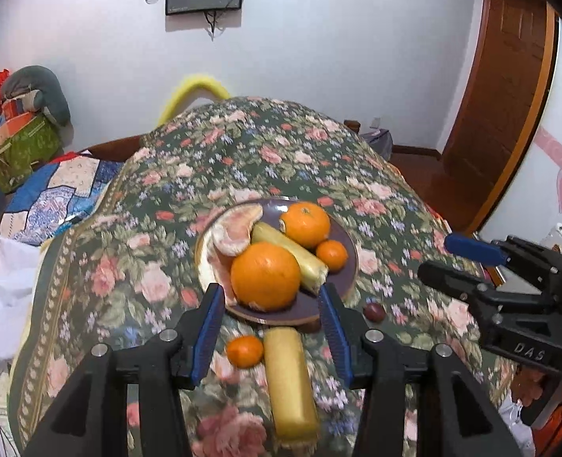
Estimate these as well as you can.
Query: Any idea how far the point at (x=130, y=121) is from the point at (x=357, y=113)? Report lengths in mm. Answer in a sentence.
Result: I'd say 1553 millimeters.
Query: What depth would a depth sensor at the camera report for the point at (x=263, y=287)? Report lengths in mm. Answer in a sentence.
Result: It's roughly 209 millimeters from the lens.
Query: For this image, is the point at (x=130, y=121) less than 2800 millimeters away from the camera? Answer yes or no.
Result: Yes.
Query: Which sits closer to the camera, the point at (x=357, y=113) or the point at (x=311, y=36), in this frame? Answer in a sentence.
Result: The point at (x=311, y=36) sits closer.
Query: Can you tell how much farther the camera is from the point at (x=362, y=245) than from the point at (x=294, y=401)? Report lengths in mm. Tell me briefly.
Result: Around 167 millimeters, I think.
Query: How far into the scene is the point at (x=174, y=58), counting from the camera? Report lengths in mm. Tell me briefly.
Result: Approximately 1015 millimeters.
